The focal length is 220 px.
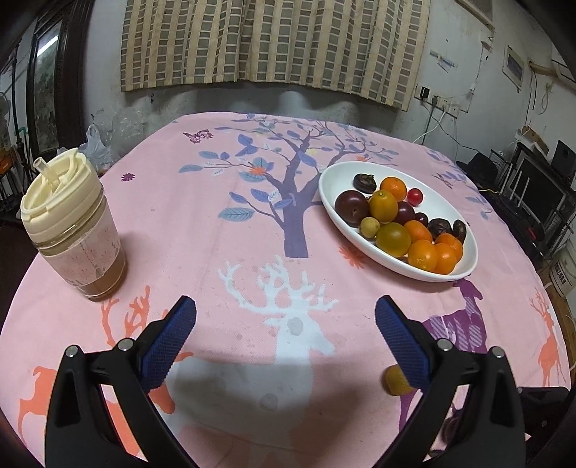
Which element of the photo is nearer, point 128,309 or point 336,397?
point 336,397

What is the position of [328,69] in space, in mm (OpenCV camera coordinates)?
(185, -717, 738)

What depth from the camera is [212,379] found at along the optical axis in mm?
129

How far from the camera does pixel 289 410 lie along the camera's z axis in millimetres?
120

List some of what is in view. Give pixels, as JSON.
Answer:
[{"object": "white oval plate", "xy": [464, 241]}, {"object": "straw", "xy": [46, 171]}]

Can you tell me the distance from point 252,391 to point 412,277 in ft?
0.587

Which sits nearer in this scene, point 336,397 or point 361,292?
point 336,397

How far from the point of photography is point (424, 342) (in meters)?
0.065

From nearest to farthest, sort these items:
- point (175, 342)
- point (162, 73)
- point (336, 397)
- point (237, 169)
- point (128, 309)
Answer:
point (175, 342)
point (336, 397)
point (128, 309)
point (237, 169)
point (162, 73)

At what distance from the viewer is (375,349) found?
16.1cm

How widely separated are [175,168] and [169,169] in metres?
0.011

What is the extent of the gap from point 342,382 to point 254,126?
54.4 cm

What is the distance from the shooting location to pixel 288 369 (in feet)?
0.472

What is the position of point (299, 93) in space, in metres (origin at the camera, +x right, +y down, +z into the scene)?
(0.069, -0.675, 0.887)

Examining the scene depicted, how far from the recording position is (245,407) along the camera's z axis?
0.118 m

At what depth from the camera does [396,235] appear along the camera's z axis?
0.212 meters

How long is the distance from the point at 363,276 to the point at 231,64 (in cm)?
86.4

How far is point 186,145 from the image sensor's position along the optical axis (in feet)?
1.261
